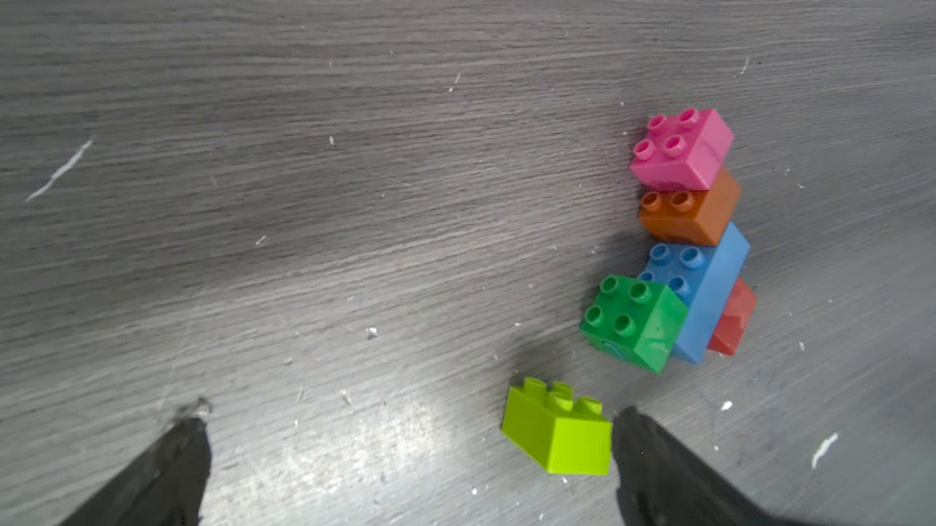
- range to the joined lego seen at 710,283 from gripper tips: 0.170 metres
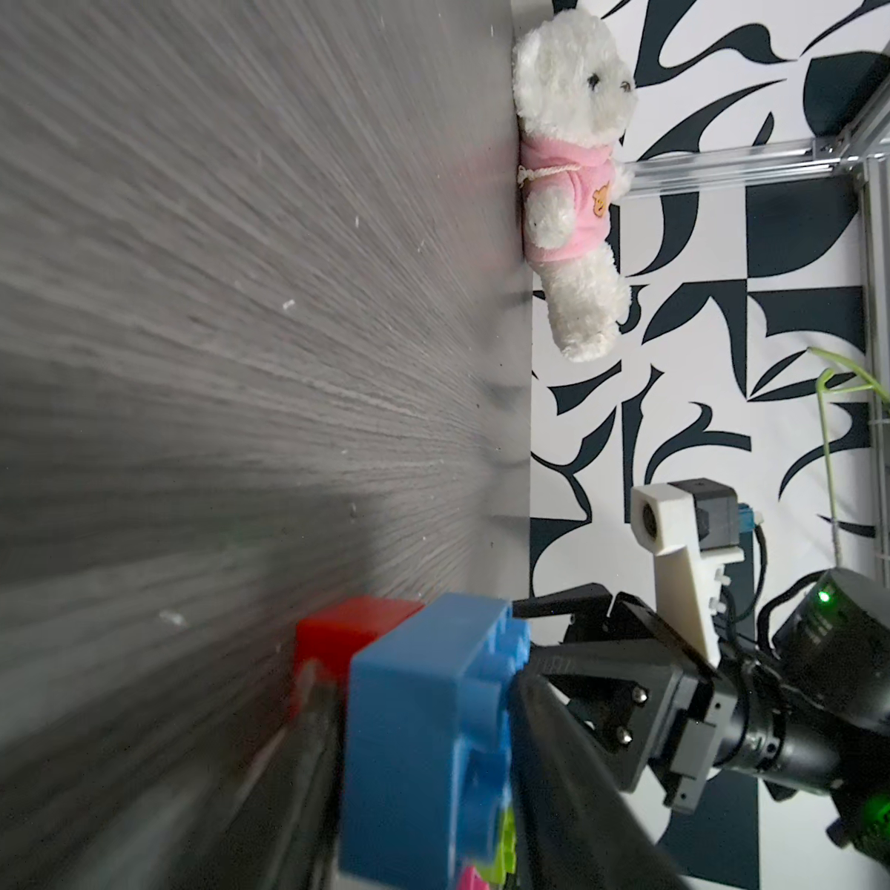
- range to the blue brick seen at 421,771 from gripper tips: 0.024 metres
